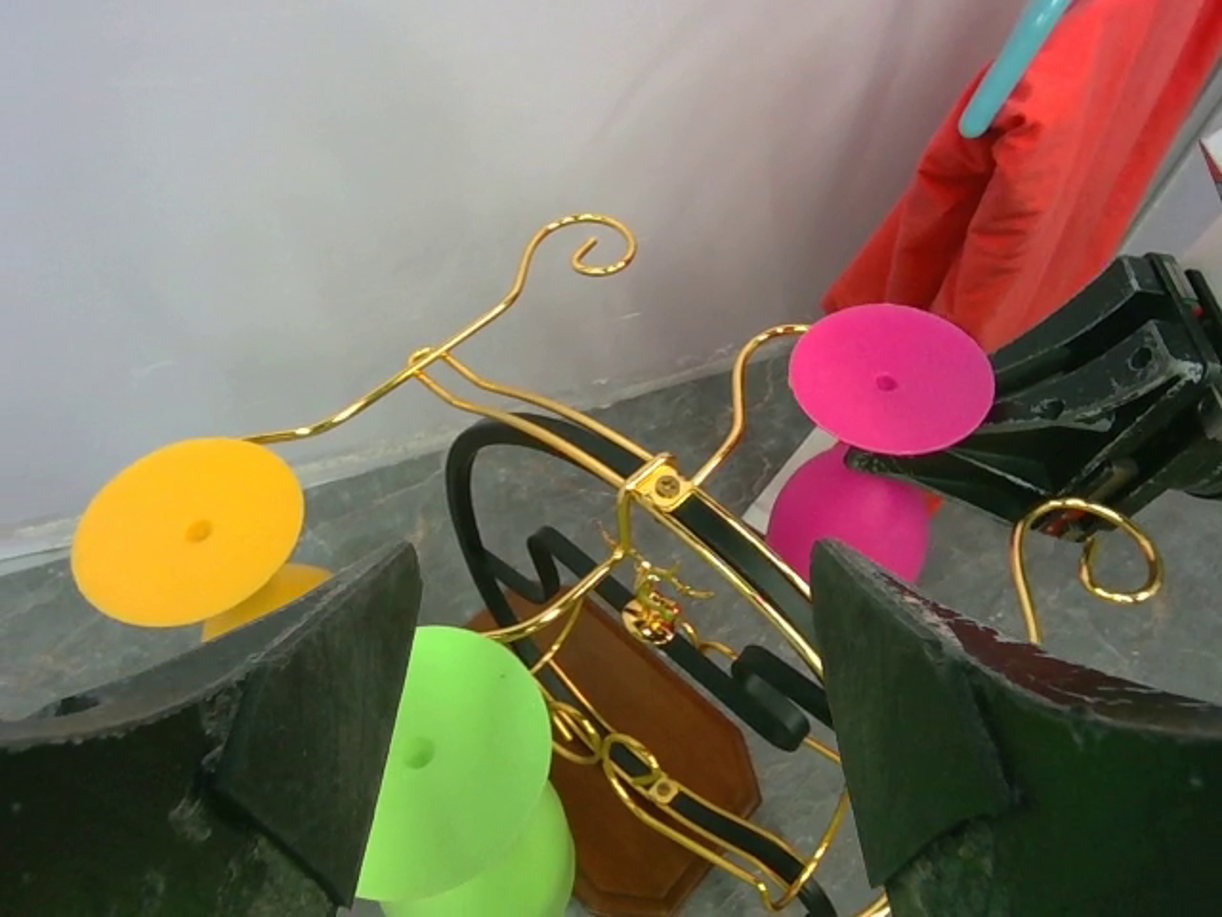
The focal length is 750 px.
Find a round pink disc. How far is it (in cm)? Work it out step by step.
Pixel: (888, 377)
Opposite edges: (791, 379), (993, 379)
Apparent span = 993 − 791 = 202 px
True span ≈ 7.5 cm
Distance = focal length × true span / apparent span = 750 × 7.5 / 202 = 27.8 cm
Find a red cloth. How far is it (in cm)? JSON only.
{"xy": [1012, 214], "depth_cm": 32.0}
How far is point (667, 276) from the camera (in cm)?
56.6
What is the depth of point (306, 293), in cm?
46.3
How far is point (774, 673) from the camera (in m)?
0.257
